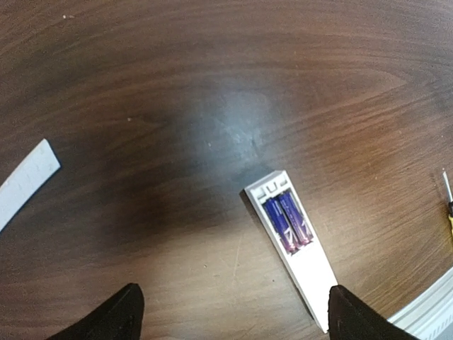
Question: Suppose another picture is butted against this photo's left edge. Is the flat white cover strip @ (25, 180) nearer that shared border than the opposite edge?
Answer: yes

Question: From which side should air be blown at the flat white cover strip @ (25, 180) to move it toward the photo's middle, right or left?
Answer: left

Question: If this photo were printed and then turned round through a full circle, which side would the remote @ (308, 273) be on, right or left?
Answer: right

